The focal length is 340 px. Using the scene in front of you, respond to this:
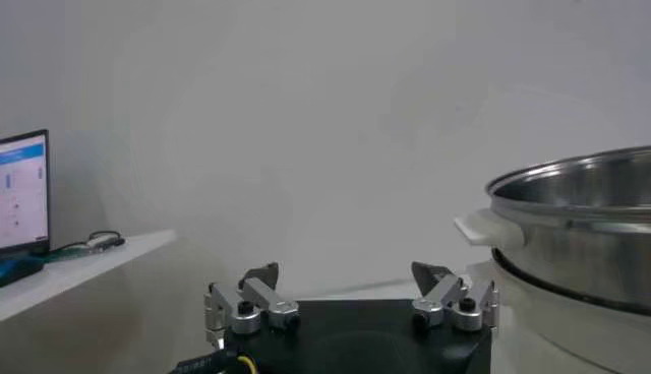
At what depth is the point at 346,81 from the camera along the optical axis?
2.118 ft

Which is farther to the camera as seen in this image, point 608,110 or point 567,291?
point 608,110

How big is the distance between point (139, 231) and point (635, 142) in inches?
39.47

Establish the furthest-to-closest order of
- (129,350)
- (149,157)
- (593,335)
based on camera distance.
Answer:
(129,350)
(149,157)
(593,335)

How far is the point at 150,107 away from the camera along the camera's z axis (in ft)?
2.292

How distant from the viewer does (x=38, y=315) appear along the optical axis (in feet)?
2.658

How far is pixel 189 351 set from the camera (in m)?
0.776

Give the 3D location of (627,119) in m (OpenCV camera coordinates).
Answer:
(0.536, -0.127, 0.594)

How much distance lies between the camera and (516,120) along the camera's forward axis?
0.619 meters

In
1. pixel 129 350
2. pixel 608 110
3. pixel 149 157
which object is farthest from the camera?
pixel 129 350

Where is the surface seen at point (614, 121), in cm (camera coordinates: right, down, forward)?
(51.7, -12.4, 59.7)

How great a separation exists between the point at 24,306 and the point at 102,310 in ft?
1.615

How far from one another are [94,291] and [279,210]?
1.635ft

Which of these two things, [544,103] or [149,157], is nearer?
[544,103]

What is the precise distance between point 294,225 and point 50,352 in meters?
0.710

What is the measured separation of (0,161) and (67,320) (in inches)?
15.60

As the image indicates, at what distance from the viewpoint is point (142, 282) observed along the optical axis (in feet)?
2.502

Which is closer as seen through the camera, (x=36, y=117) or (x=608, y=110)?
(x=608, y=110)

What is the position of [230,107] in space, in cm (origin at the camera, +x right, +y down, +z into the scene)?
(-20.0, -16.9, 67.9)

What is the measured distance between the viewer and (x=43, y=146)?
2.224ft

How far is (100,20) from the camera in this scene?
2.247 ft

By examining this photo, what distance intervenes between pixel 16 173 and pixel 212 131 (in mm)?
411

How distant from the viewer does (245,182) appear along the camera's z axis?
0.699 meters
